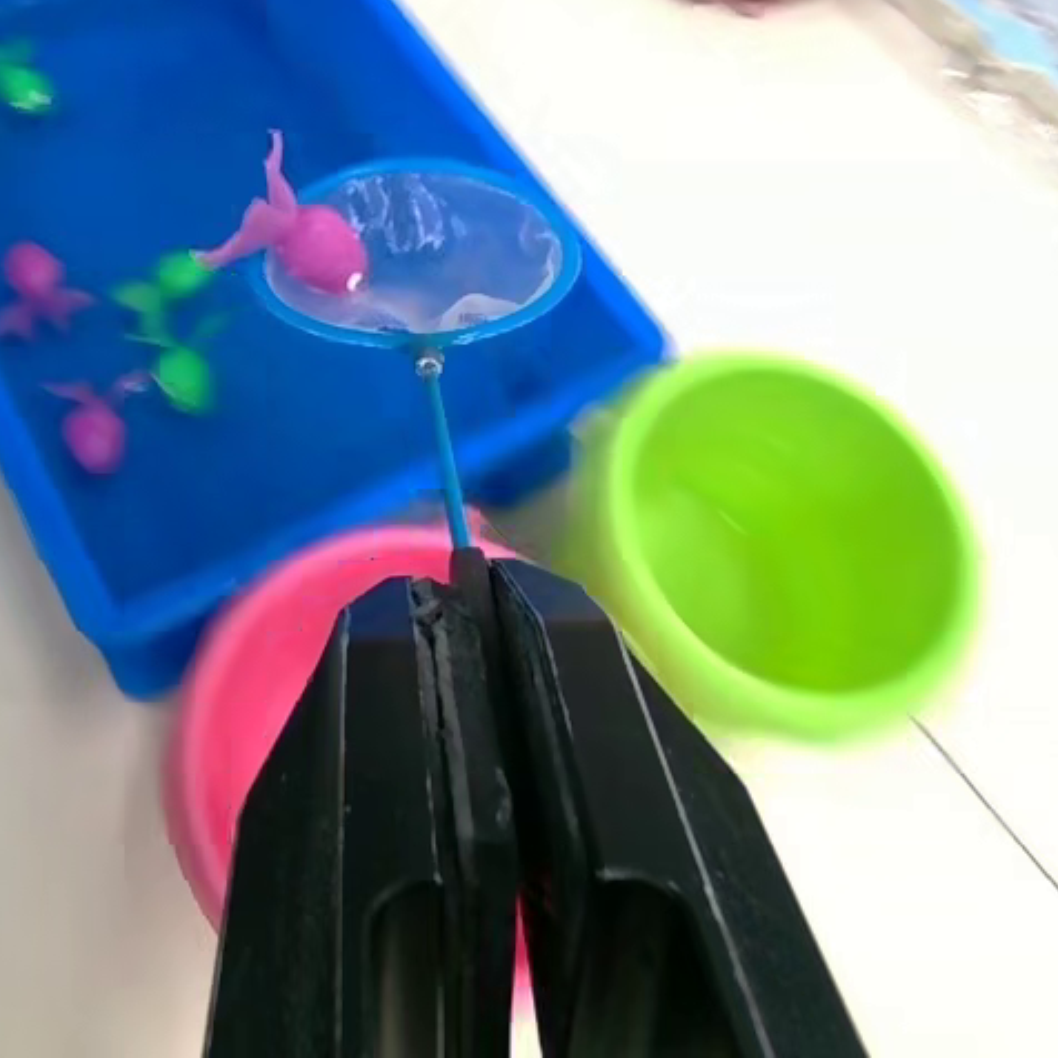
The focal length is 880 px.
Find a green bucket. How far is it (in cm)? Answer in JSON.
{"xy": [772, 536], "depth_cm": 29.4}
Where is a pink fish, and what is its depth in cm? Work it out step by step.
Position in the image: (32, 270)
Edges: (14, 290), (90, 304)
Span in pixels = √((90 - 14)² + (304 - 290)²) = 77 px
Real span ≈ 2.6 cm
Depth = focal length · real span / span in pixels = 880 · 2.6 / 77 = 29.7 cm
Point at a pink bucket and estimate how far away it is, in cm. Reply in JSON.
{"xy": [258, 656], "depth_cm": 22.1}
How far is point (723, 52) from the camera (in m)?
0.495
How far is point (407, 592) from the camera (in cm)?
8.4
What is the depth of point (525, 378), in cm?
31.4
